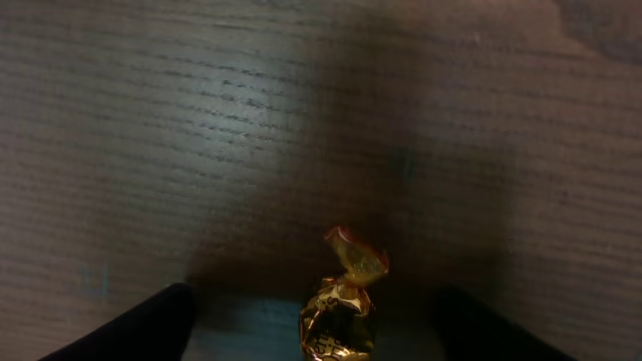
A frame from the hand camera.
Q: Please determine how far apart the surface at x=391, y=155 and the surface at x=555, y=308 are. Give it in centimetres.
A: Approximately 6.5 cm
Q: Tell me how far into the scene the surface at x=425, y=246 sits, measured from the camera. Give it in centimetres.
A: Approximately 9.2 cm
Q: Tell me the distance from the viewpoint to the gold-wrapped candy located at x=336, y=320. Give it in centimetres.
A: Approximately 8.4 cm
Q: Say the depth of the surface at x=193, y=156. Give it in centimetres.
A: Approximately 9.2 cm
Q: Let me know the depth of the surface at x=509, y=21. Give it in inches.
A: Approximately 3.4 in
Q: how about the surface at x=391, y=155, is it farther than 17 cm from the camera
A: No
